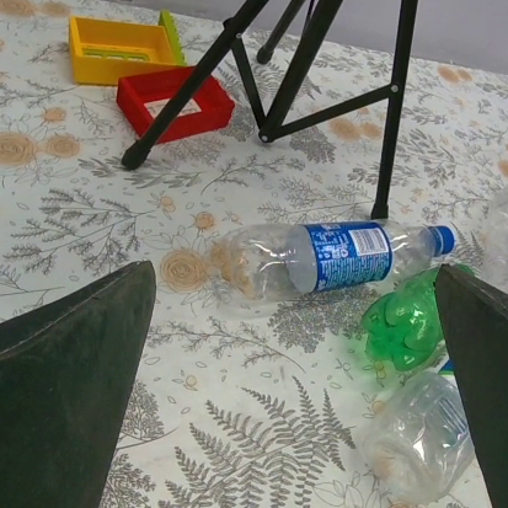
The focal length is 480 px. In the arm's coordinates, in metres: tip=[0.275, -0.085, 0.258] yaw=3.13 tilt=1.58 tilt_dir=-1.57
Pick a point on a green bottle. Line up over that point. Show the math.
Green bottle: pixel (401, 322)
Going straight down, the gripper lands at: (165, 459)
Offset right in the image ≈ 0.154 m
Offset up in the image ≈ 0.100 m
Image right, in the arm's axes = (cos(yaw), sin(yaw)) = (cos(3.13), sin(3.13)) = (-1.000, 0.012)
Image up, in the arm's axes = (-sin(yaw), cos(yaw)) = (-0.012, -1.000)
Move = offset right * image right + offset up * image up = 0.154 * (-1.000, 0.012) + 0.100 * (-0.012, -1.000) = (-0.155, -0.098) m
New position = tip + move = (0.275, -0.085) + (-0.155, -0.098) = (0.120, -0.183) m
Distance to move = sqrt((-0.155)^2 + (-0.098)^2) = 0.183 m
Lined up before moving (within 0.02 m)? 0.183 >= 0.02, so no
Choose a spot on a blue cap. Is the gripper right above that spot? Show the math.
Blue cap: pixel (442, 234)
Going straight down, the gripper lands at: (165, 459)
Offset right in the image ≈ 0.223 m
Offset up in the image ≈ 0.217 m
Image right, in the arm's axes = (cos(yaw), sin(yaw)) = (cos(3.13), sin(3.13)) = (-1.000, 0.012)
Image up, in the arm's axes = (-sin(yaw), cos(yaw)) = (-0.012, -1.000)
Move = offset right * image right + offset up * image up = 0.223 * (-1.000, 0.012) + 0.217 * (-0.012, -1.000) = (-0.226, -0.214) m
New position = tip + move = (0.275, -0.085) + (-0.226, -0.214) = (0.049, -0.299) m
Distance to move = sqrt((-0.226)^2 + (-0.214)^2) = 0.311 m
Lined up (within 0.02 m)? 0.311 >= 0.02, so no
